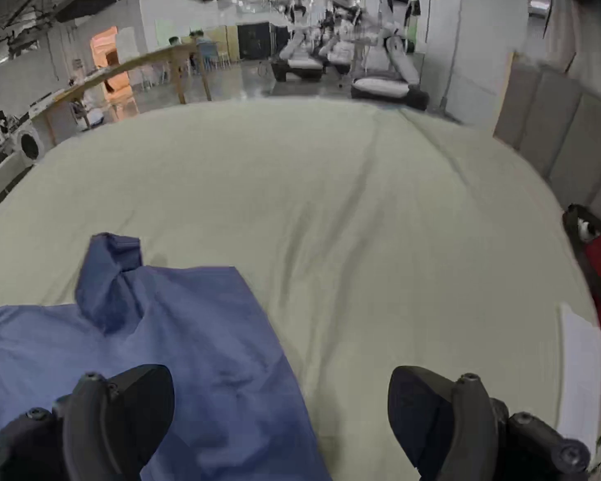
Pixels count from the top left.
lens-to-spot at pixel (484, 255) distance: 22.8 centimetres
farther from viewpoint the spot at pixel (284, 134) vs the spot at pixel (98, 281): The spot at pixel (284, 134)
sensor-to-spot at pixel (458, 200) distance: 29.9 centimetres
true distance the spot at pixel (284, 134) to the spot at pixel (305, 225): 25.9 centimetres
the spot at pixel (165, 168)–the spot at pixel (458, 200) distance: 47.1 centimetres
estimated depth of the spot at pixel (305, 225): 24.8 centimetres
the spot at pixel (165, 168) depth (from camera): 34.7 centimetres
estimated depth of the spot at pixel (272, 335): 16.5 centimetres
